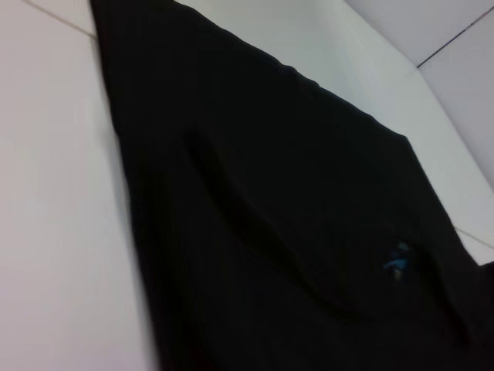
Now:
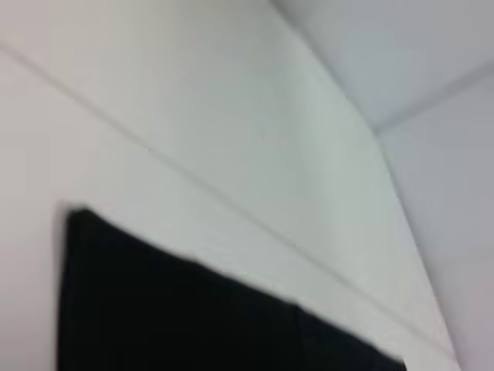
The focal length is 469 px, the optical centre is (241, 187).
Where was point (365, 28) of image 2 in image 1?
out of view
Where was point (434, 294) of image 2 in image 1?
out of view
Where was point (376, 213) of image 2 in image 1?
[446, 161]
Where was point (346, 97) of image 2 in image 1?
[393, 51]
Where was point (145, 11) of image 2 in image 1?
out of view
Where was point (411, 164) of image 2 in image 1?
[473, 107]
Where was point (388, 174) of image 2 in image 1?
[451, 122]
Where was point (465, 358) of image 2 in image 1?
out of view
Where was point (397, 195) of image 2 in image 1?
[464, 143]
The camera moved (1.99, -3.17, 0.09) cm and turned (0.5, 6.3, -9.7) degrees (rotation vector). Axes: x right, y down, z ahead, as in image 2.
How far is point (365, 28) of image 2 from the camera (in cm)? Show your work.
In image 1: out of view, so can't triangulate
Depth ≈ 90.6 cm
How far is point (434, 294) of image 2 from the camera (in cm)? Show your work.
In image 1: out of view, so can't triangulate
Depth ≈ 92.5 cm
